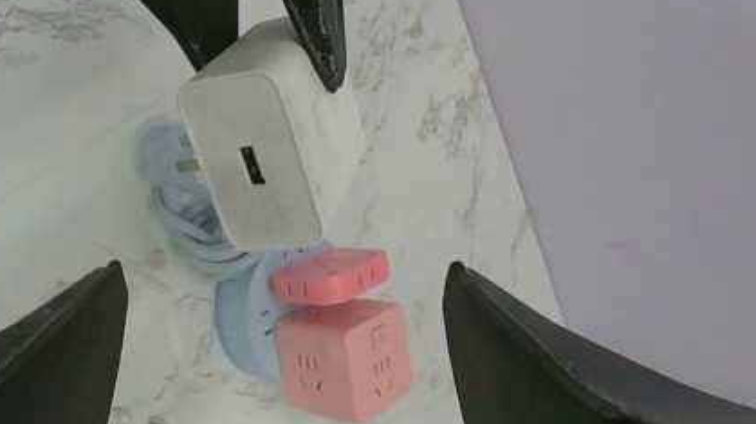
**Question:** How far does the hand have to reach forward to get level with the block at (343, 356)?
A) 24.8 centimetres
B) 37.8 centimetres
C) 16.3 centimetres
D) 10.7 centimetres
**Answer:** D

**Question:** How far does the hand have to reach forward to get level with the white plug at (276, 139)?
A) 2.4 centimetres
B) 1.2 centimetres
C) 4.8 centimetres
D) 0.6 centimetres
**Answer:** C

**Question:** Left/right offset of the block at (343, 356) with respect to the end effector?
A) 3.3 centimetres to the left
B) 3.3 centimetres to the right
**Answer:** B

